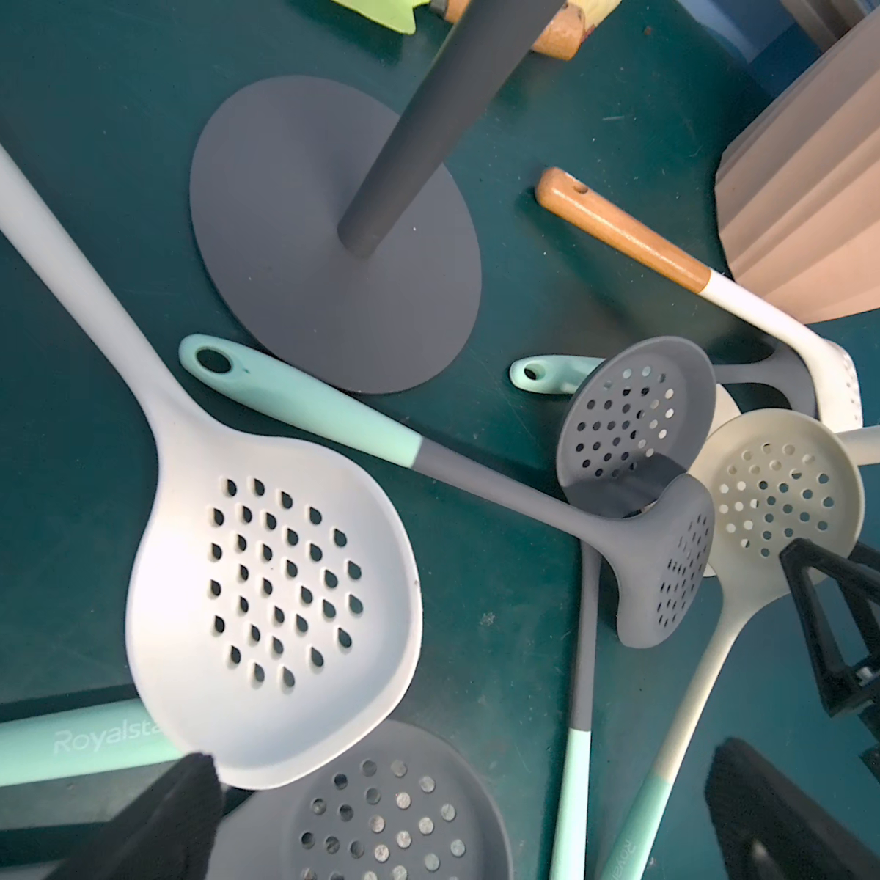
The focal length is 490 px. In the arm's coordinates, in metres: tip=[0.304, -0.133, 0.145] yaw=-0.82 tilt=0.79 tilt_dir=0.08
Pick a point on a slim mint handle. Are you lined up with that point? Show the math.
Slim mint handle: pixel (545, 374)
Going straight down, the gripper lands at: (317, 657)
Offset right in the image ≈ 0.129 m
Offset up in the image ≈ 0.124 m
Image right, in the arm's axes = (cos(yaw), sin(yaw)) = (cos(-0.82), sin(-0.82)) = (0.682, -0.731)
Image up, in the arm's axes = (-sin(yaw), cos(yaw)) = (0.731, 0.682)
Move = offset right · image right + offset up · image up = 0.129 · (0.682, -0.731) + 0.124 · (0.731, 0.682) = (0.179, -0.010) m
Target = tip + move = (0.304, -0.133) + (0.179, -0.010) = (0.483, -0.143) m
Distance to move = √(0.179² + (-0.010)²) = 0.179 m
Lined up (within 0.02 m)? 0.179 ≥ 0.02, so no
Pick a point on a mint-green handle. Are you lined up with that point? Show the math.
Mint-green handle: pixel (271, 386)
Going straight down, the gripper lands at: (317, 657)
Offset right in the image ≈ -0.015 m
Offset up in the image ≈ 0.095 m
Image right, in the arm's axes = (cos(yaw), sin(yaw)) = (cos(-0.82), sin(-0.82)) = (0.682, -0.731)
Image up, in the arm's axes = (-sin(yaw), cos(yaw)) = (0.731, 0.682)
Move = offset right · image right + offset up · image up = -0.015 · (0.682, -0.731) + 0.095 · (0.731, 0.682) = (0.059, 0.076) m
Target = tip + move = (0.304, -0.133) + (0.059, 0.076) = (0.363, -0.057) m
Distance to move = √(0.059² + 0.076²) = 0.096 m
Lined up (within 0.02 m)? 0.096 ≥ 0.02, so no
